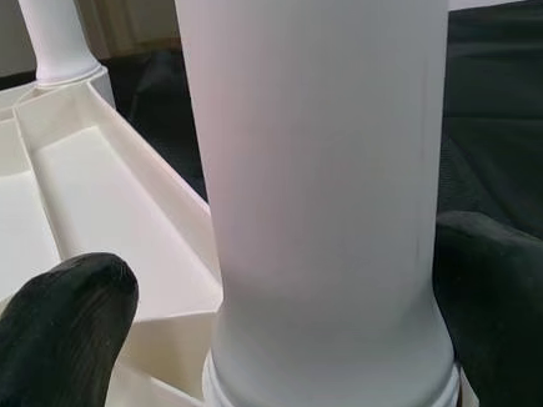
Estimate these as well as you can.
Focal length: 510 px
From the camera, how far is point 74,343?
Around 6.8 centimetres.
From the camera, how far is point 440,30?
Around 6.8 centimetres.
From the camera, how far is point 277,313?
Around 7.8 centimetres.
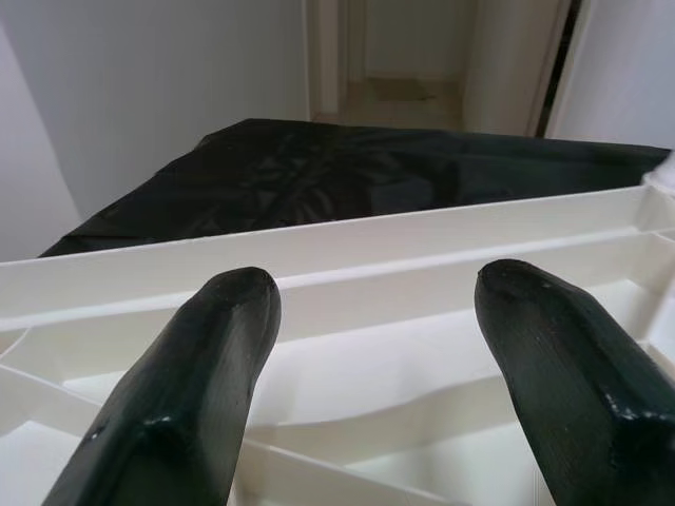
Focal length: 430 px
From the camera, how far is point 201,396?
Around 6.1 centimetres.
From the camera, how far is point 548,471?
Around 7.5 centimetres.
From the camera, how far is point 580,323?
Around 6.8 centimetres.
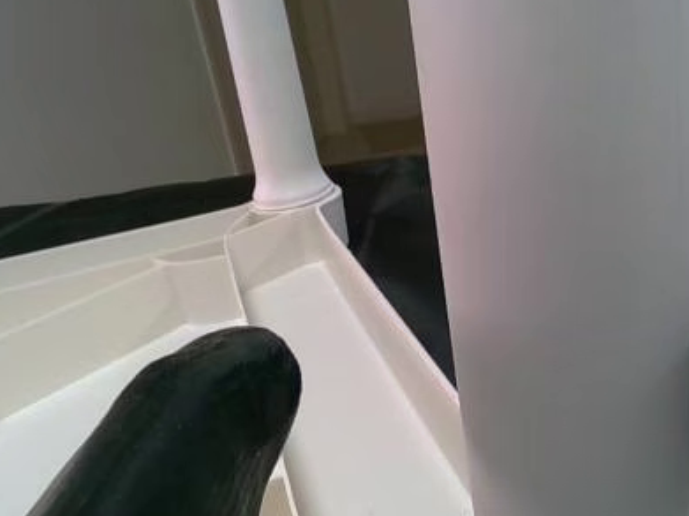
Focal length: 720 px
From the camera, how far is point 0,497?
Around 25.8 centimetres.
From the camera, how far is point 392,439?
Around 23.4 centimetres.
From the camera, how far is point 601,2?
Around 6.7 centimetres.
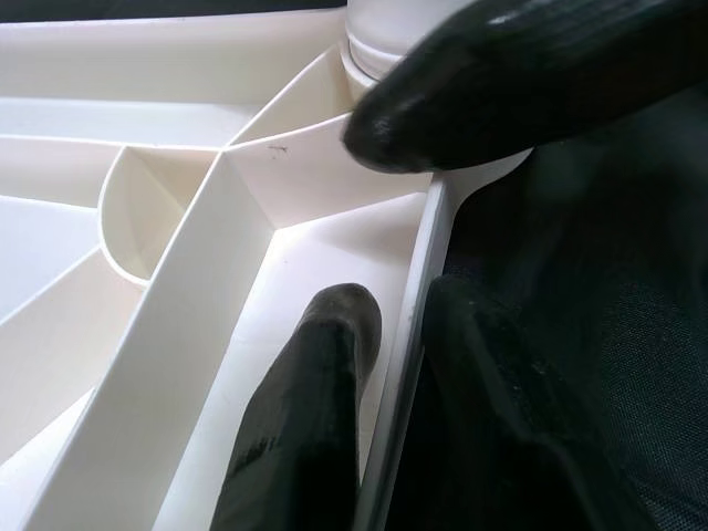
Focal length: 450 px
From the camera, how far is point 27,27?
Around 16.3 centimetres.
From the camera, how far is point 219,308?
Around 13.0 centimetres.
From the camera, how far is point 285,29?
Around 13.3 centimetres.
